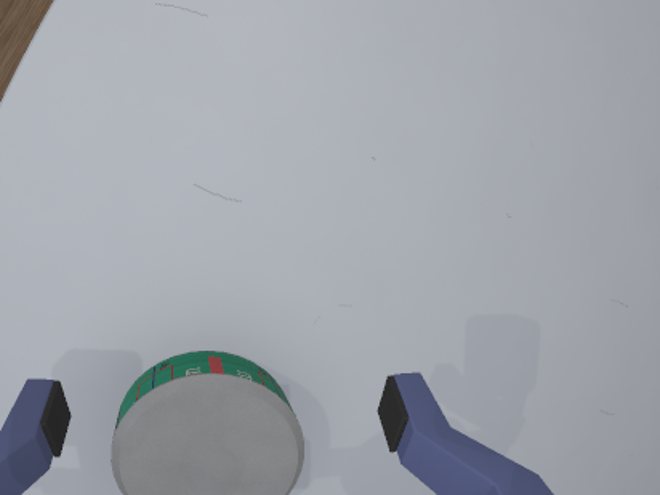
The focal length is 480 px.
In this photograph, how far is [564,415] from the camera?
294 millimetres

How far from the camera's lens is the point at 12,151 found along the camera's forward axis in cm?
17.1

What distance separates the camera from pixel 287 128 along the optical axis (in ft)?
0.684

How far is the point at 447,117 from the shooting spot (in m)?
0.233

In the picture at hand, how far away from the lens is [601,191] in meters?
0.274

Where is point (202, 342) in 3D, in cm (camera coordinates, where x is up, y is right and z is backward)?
(-4.3, -5.7, -21.0)

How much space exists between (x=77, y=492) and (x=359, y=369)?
6.30 inches

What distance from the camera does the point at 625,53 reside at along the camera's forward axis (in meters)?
0.271

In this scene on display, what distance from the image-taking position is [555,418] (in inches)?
11.48

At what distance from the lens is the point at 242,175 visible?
20.5 centimetres

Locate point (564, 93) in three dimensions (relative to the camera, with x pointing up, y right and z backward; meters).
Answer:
(0.089, 0.142, -0.256)
